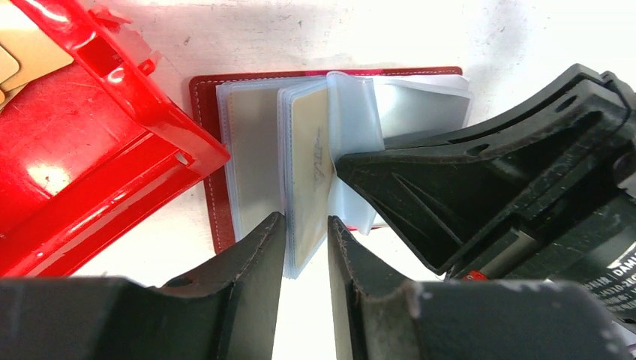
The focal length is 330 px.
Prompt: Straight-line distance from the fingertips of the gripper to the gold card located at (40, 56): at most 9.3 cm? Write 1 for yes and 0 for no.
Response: 0

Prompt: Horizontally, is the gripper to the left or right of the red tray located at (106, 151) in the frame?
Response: right

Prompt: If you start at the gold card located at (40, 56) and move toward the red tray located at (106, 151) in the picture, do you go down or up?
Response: down

